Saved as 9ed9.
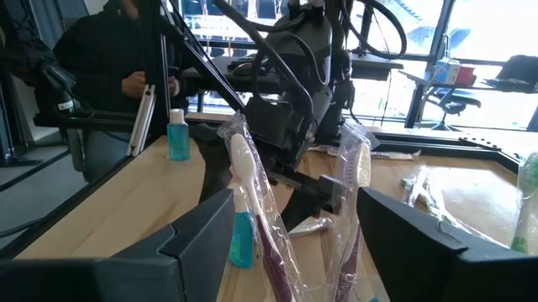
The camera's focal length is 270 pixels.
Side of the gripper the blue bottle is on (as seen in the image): left
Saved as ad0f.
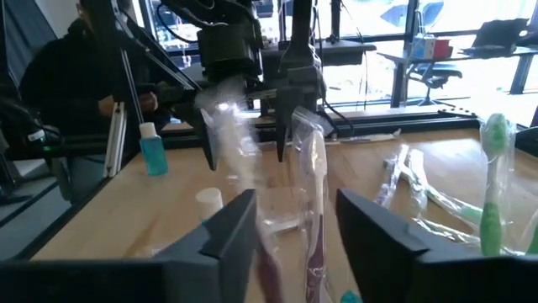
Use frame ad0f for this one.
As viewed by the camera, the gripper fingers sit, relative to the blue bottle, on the right.
